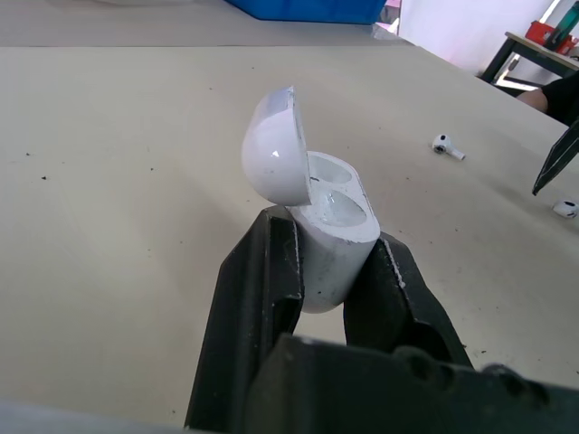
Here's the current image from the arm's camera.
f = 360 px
What is the distance between the camera and point (x=270, y=251)? Answer: Around 6.7cm
Please compare point (x=503, y=204) and point (x=477, y=314) and say which is nearer to the camera. Answer: Point (x=477, y=314)
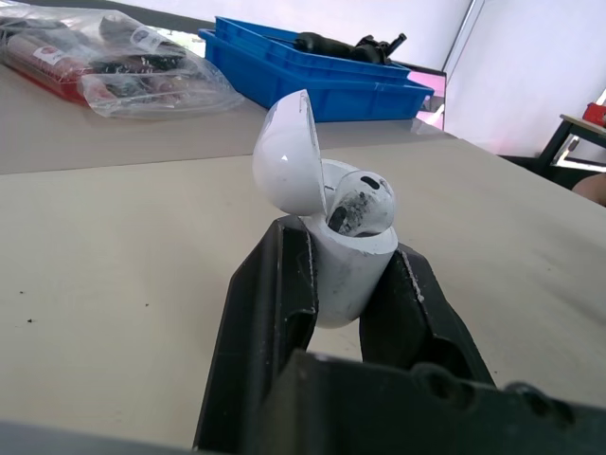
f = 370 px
What is the distance between the camera and point (x=319, y=76)? Answer: Around 47.1cm
Please compare point (x=150, y=68) and point (x=66, y=300) and say which is nearer to the camera. Answer: Point (x=66, y=300)
